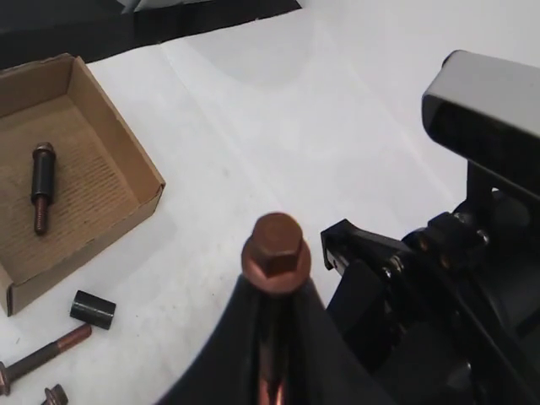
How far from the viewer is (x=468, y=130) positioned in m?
0.151

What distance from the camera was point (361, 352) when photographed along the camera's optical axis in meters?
0.171

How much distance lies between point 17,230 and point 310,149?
1.084 ft

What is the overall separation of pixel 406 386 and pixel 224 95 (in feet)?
1.397

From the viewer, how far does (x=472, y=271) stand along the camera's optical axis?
0.164 m

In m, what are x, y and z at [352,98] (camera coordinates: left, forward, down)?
(-0.126, 0.642, -0.133)

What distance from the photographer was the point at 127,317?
328mm

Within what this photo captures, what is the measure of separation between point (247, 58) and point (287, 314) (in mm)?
524

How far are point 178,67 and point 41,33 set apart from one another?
14.7cm

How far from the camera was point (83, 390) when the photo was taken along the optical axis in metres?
0.290

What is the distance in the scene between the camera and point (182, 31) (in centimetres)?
55.3

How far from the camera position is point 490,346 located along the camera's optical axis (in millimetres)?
146

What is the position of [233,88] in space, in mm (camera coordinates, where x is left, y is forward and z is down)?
(48, 535, -124)

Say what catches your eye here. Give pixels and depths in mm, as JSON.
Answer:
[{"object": "bolt", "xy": [278, 254], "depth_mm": 97}]

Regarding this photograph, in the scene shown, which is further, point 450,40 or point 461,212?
point 450,40

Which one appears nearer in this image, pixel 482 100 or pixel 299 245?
pixel 299 245

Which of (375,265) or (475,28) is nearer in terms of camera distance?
(375,265)

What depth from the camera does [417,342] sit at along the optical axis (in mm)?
159
